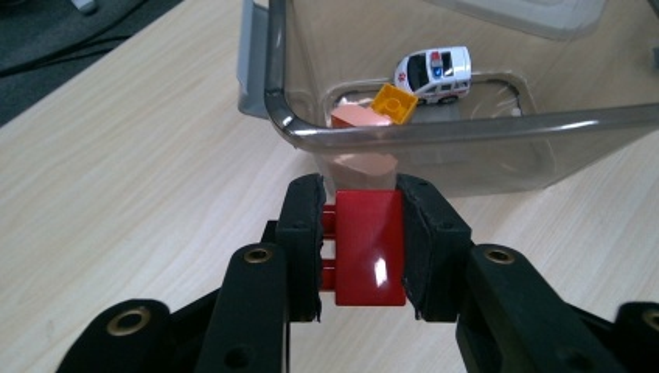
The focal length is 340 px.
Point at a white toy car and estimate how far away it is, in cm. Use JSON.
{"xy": [432, 72], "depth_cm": 27.6}
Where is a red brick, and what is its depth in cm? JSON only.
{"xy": [370, 247], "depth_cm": 9.4}
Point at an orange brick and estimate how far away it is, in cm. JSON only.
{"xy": [394, 103], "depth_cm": 29.1}
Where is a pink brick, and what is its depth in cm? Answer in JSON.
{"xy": [359, 118], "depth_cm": 27.2}
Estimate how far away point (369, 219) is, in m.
0.097
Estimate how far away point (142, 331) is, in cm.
5.5
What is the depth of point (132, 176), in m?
0.309
